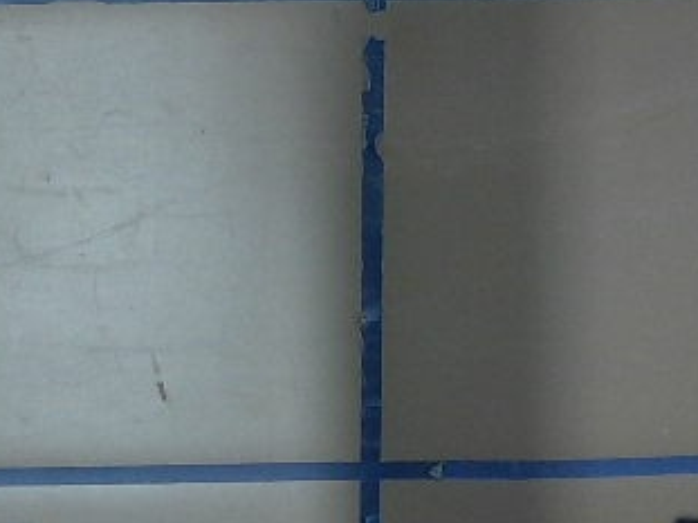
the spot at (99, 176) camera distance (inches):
19
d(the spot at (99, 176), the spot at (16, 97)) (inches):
2
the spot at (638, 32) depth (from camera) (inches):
19
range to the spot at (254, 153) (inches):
19
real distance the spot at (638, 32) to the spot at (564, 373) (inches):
7
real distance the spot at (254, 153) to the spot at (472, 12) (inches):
5
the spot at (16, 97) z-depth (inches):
18
